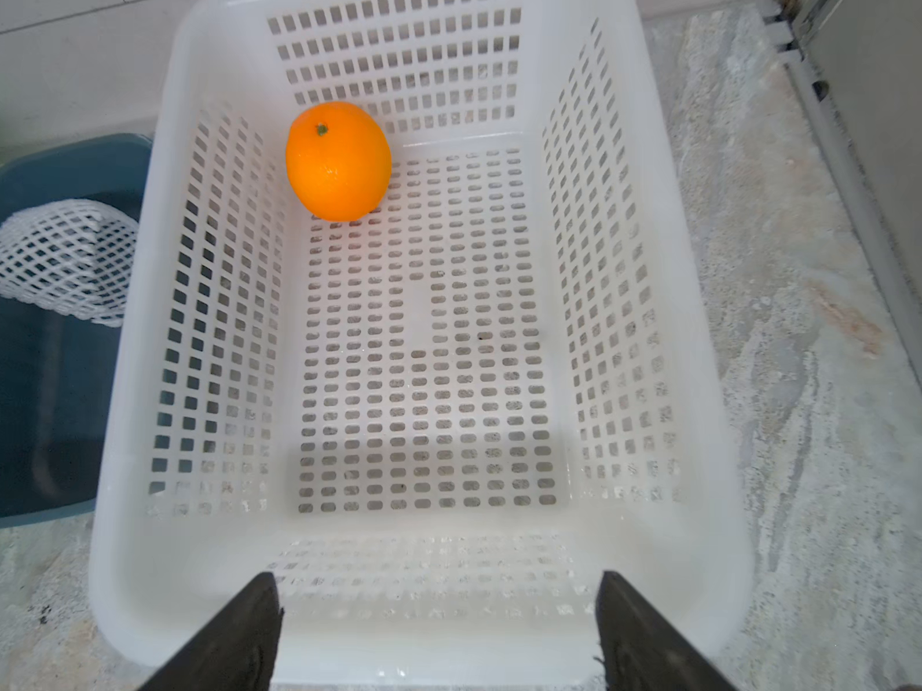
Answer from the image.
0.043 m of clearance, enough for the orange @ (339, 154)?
No.
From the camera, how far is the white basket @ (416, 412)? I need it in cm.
Looks like 27 cm.
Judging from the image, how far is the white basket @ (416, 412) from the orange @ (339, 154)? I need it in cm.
Looks like 17 cm.
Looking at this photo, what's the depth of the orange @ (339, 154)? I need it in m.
Maybe 0.26 m.
